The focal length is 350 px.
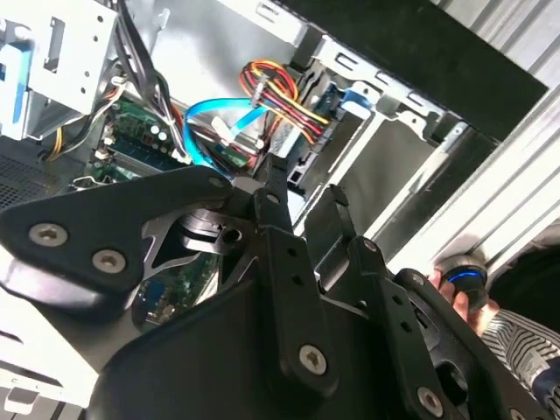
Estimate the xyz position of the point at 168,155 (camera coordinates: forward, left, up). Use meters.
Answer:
(0.363, 0.115, 0.056)

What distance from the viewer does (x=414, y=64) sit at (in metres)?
0.18

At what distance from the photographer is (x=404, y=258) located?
476mm

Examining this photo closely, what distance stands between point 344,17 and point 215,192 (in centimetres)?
11.7

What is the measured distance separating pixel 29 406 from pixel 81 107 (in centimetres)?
40.3

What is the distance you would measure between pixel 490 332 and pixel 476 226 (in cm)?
50.3

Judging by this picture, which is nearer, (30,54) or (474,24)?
(30,54)

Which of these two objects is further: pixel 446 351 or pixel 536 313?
pixel 536 313

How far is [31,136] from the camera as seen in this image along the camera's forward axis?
8.61 inches

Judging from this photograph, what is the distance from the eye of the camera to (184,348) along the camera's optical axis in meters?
0.06

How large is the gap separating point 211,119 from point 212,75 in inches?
1.74

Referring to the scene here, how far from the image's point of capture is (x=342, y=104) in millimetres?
199

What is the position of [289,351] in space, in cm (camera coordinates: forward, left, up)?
(6.2, -0.2, -2.5)

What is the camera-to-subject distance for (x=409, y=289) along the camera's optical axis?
0.367 ft

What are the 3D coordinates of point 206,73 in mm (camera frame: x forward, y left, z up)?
(344, 72, 134)

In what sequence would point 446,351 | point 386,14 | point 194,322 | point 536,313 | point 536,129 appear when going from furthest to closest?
point 536,313
point 536,129
point 386,14
point 446,351
point 194,322

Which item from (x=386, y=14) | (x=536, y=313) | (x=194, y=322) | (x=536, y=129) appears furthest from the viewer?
(x=536, y=313)

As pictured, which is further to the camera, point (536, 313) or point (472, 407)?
point (536, 313)

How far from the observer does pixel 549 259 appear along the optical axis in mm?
694

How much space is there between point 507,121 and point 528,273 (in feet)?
2.24

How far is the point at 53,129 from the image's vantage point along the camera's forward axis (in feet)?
0.76

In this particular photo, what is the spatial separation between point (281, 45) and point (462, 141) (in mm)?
203

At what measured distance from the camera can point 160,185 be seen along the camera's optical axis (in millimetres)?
94
